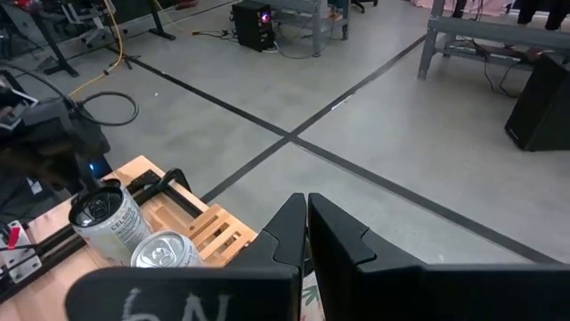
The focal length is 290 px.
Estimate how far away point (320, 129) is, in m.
2.267
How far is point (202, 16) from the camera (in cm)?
479.6
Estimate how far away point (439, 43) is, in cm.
256.4
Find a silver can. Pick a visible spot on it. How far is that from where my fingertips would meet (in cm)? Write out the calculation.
Where the fingertips would meet: at (311, 207), depth ≈ 10.9 cm
Silver can: at (166, 250), depth ≈ 28.9 cm
Ahead = object depth - fingertip depth = 28.9 - 10.9 = 18.0 cm
Right of the fingertips ≈ -12.7 cm
Down from the fingertips ≈ 7.4 cm
Total distance = sqrt(ahead^2 + right^2 + down^2) = sqrt(18.0^2 + (-12.7)^2 + 7.4^2) = 23.2 cm
